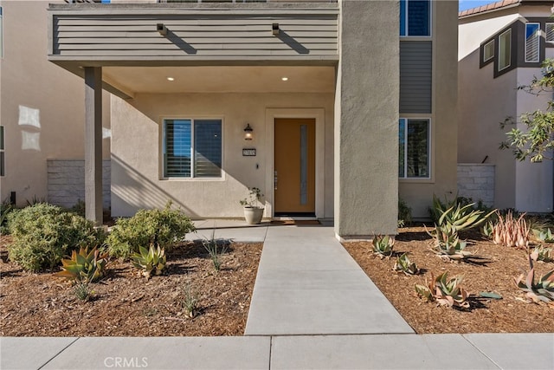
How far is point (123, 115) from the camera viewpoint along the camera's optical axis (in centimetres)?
829

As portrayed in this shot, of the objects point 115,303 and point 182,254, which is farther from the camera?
point 182,254

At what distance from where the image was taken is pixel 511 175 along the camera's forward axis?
353 inches

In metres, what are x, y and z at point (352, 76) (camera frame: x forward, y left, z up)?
(5.73, -1.40, 2.00)

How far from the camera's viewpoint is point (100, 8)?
5.82 meters

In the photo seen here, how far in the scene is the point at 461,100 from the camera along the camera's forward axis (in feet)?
37.4

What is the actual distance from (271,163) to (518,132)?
5.42 metres

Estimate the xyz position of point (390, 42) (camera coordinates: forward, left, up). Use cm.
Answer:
(569, -210, 261)

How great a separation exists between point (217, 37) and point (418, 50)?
4.98 metres

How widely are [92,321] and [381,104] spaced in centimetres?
542

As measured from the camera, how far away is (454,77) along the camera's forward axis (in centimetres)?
762

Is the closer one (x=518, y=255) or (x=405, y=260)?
(x=405, y=260)

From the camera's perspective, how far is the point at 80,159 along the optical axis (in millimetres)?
8938

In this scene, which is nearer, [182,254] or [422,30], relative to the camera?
[182,254]

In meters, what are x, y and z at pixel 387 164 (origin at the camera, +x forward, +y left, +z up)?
(5.77, -2.06, 0.39)

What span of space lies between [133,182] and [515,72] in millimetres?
11240

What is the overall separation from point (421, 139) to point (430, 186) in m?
1.19

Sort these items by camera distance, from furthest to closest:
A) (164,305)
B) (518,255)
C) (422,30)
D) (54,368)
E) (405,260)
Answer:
(422,30), (518,255), (405,260), (164,305), (54,368)

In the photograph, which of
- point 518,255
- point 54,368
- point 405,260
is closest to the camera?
point 54,368

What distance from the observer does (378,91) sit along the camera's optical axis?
5.72m

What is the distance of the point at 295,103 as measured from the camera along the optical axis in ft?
27.3

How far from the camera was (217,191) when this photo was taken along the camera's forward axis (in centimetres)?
835

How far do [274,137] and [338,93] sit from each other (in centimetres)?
299
